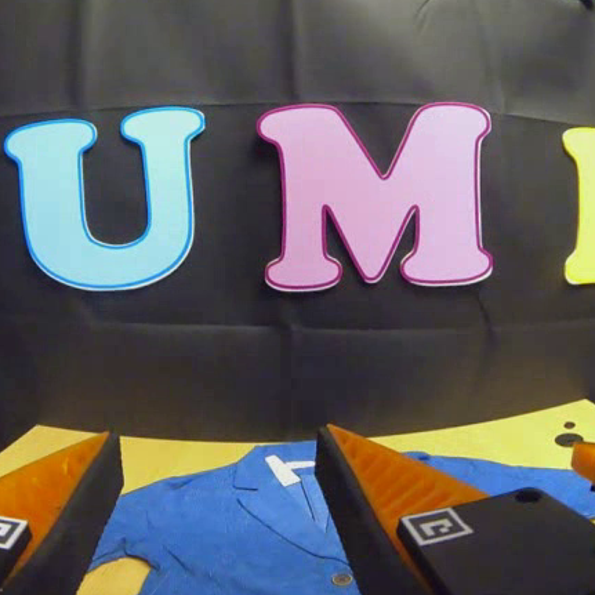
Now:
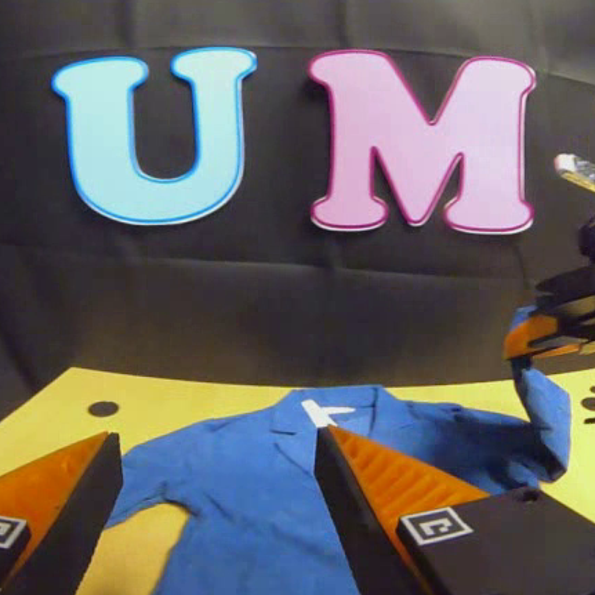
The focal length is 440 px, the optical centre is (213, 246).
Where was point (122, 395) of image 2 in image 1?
hidden
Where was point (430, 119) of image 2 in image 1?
[382, 173]
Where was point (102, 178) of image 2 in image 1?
[56, 244]
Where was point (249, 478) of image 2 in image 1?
[210, 534]
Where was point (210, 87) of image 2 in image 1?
[159, 149]
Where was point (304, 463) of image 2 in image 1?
[266, 517]
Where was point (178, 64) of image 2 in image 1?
[128, 125]
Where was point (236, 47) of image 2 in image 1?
[185, 106]
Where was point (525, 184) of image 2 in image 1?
[483, 231]
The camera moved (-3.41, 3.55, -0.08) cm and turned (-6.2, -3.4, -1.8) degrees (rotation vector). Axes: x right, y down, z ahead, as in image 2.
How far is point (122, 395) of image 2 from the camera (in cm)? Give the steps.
Same point in image 1: hidden, so can't triangulate
Depth ≈ 72.1 cm
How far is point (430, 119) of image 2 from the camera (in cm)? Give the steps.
Same point in image 1: (382, 173)
Lens distortion: too large to triangulate
Depth ≈ 58.2 cm
